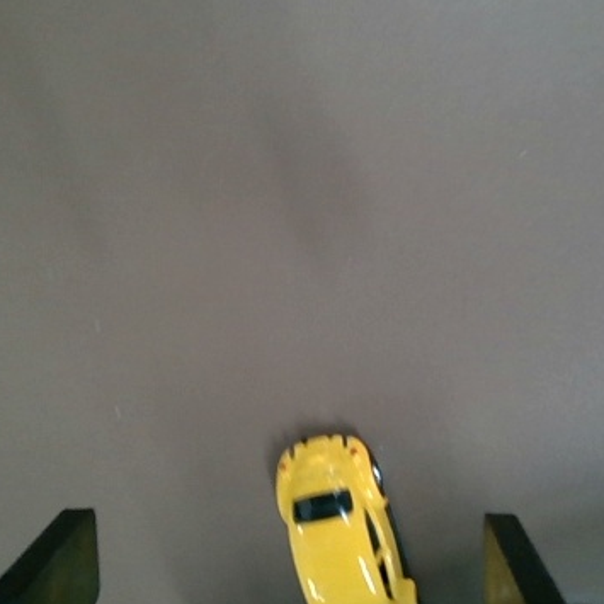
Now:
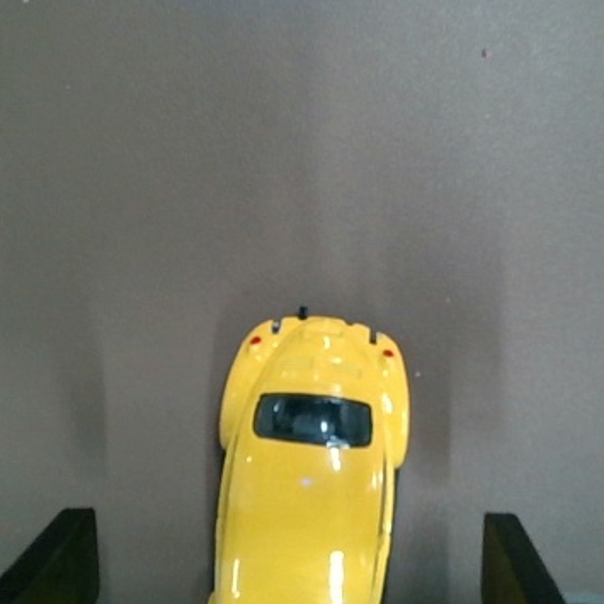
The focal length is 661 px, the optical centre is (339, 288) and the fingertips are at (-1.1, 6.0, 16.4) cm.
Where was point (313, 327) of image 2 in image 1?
[312, 450]
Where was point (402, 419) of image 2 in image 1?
[374, 483]
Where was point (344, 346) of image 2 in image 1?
[329, 455]
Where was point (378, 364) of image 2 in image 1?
[350, 459]
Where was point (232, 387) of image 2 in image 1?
[278, 495]
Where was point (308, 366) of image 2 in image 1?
[313, 475]
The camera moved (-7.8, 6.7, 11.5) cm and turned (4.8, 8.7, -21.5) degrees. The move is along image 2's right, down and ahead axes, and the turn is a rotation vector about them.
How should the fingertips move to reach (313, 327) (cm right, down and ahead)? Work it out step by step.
Same point in image 1: (312, 450)
Lens distortion: small
With the camera's turn undone = (312, 450) rotated by (-4.8, -8.7, 21.5) degrees = (139, 472)
Parallax in x = 139 - 313 = -174 px
Pixels from centre = 139 - 339 = -200 px
Depth = (focal length * move right - pixels from centre * move ahead) / parallax = (661 * (-7.8) - (-200) * 11.5) / (-174) = (-5155.8 - (-2300)) / (-174) = -2855.8 / (-174) = 16.4 cm
Right of the camera = (x - centre x) * depth / focal length = (313 - 339) * 16.4 / 661 = -0.6 cm
Down from the camera = (y - centre y) * depth / focal length = (327 - 288) * 16.4 / 661 = 1.0 cm
From the fingertips = (right, down, depth) - fingertips = (-0.6, 1.0, 16.4) - (-1.1, 6.0, 16.4) = (0.5, -5.0, 0.0) cm
Would the fingertips close on that exact spot? no
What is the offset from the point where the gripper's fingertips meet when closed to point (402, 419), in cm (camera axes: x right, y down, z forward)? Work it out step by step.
Same point in image 1: (374, 483)
Lens distortion: small
With the camera's turn undone = (374, 483) rotated by (-4.8, -8.7, 21.5) degrees = (187, 527)
Parallax in x = 187 - 402 = -215 px
Pixels from centre = 187 - 339 = -152 px
Depth = (focal length * move right - pixels from centre * move ahead) / parallax = (661 * (-7.8) - (-152) * 11.5) / (-215) = (-5155.8 - (-1748)) / (-215) = -3407.8 / (-215) = 15.9 cm
Right of the camera = (x - centre x) * depth / focal length = (402 - 339) * 15.9 / 661 = 1.5 cm
Down from the camera = (y - centre y) * depth / focal length = (419 - 288) * 15.9 / 661 = 3.2 cm
From the fingertips = (right, down, depth) - fingertips = (1.5, 3.2, 15.9) - (-1.1, 6.0, 16.4) = (2.6, -2.8, -0.5) cm
Would the fingertips close on that exact spot? no
